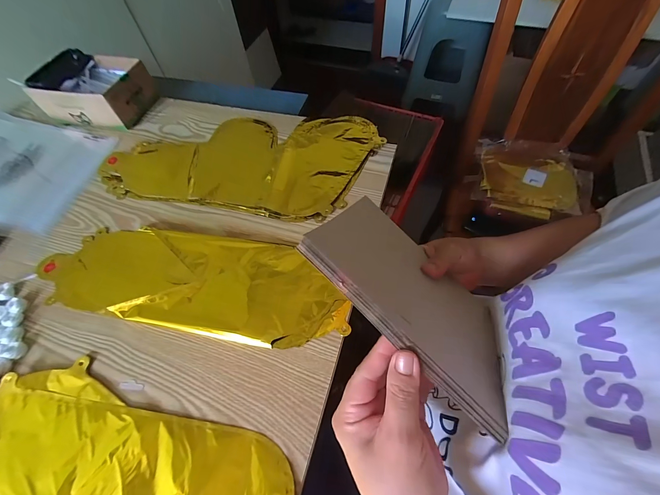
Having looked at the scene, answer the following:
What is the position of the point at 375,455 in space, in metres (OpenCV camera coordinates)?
(0.029, 0.132, 0.183)

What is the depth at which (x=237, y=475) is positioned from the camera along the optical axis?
26.9 cm

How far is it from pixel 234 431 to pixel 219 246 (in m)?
0.222

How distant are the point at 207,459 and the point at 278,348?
11.8cm

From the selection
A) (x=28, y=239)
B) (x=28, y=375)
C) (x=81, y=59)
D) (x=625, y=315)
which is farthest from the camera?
(x=81, y=59)

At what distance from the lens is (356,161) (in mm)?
476

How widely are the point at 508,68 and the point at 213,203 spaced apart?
169.2 cm

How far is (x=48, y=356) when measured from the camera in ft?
1.125

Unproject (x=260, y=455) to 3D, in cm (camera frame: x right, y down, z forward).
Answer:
(-6.7, 20.0, 27.7)

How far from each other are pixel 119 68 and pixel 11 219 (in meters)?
0.353

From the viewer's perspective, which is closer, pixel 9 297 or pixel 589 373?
pixel 589 373

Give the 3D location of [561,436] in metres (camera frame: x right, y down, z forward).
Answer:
(0.131, 0.107, 0.163)

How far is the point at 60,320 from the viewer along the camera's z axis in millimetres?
367

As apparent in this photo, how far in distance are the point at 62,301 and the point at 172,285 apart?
0.479 ft

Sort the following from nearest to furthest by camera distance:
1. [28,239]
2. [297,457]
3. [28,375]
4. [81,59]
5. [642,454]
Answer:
1. [642,454]
2. [297,457]
3. [28,375]
4. [28,239]
5. [81,59]

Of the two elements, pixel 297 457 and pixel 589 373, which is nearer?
pixel 589 373

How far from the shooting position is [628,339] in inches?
6.55

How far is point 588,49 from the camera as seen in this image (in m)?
0.695

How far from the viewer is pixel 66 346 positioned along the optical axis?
34.9cm

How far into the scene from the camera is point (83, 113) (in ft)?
1.805

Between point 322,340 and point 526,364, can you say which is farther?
point 322,340

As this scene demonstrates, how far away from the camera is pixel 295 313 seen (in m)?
0.346

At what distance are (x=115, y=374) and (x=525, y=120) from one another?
1062 millimetres
